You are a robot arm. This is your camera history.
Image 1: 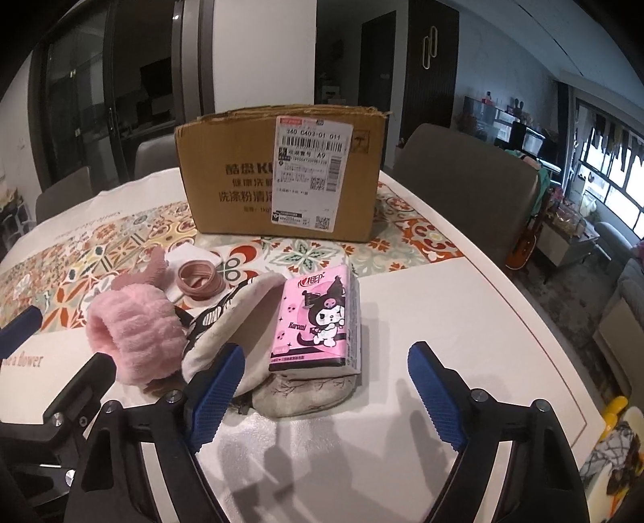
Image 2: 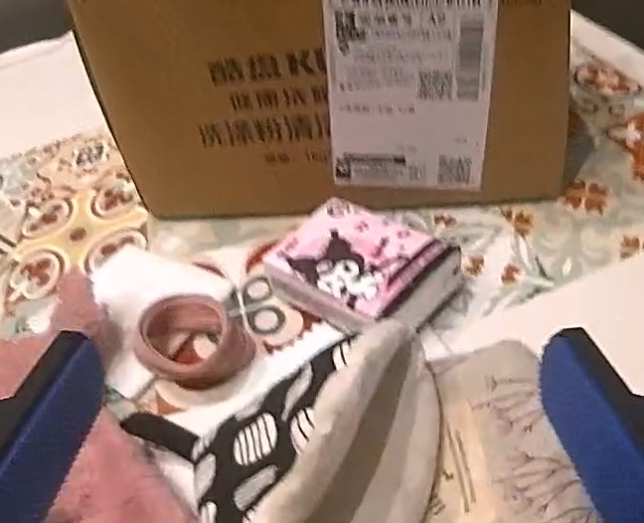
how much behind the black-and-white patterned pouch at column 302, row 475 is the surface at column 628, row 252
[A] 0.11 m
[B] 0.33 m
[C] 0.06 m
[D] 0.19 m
A
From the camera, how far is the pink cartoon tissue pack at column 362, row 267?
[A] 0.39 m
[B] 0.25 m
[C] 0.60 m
B
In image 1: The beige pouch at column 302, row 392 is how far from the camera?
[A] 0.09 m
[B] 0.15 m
B
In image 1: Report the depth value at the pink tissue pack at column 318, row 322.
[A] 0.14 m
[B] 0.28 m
A
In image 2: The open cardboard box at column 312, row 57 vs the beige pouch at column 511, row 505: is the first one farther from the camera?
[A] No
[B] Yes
B
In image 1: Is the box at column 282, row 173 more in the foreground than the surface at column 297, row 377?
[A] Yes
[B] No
B
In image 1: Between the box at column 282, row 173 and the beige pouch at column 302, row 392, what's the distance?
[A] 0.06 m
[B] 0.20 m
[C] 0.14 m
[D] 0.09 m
B
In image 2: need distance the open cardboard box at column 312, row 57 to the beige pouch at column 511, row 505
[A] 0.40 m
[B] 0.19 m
B
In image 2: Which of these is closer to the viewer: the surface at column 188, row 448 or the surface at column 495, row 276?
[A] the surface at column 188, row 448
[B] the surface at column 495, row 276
A
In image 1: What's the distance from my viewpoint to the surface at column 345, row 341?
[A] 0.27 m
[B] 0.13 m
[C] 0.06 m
B
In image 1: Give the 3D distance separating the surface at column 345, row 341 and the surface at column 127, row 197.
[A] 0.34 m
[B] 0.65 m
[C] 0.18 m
B
